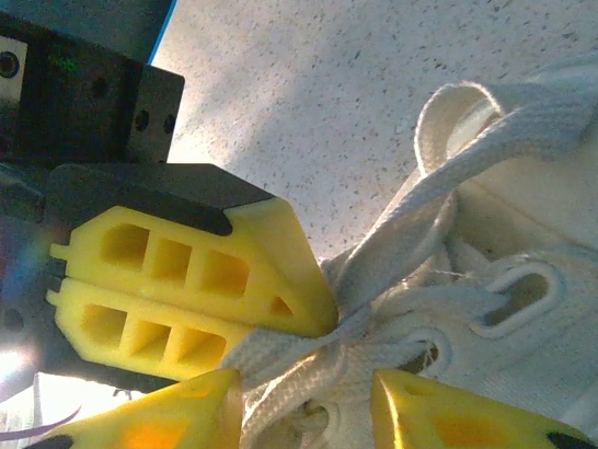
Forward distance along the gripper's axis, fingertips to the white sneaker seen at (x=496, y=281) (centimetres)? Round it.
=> 2 centimetres
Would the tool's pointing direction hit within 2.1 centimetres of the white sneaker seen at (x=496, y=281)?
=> No
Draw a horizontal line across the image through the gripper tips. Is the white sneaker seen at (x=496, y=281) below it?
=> No
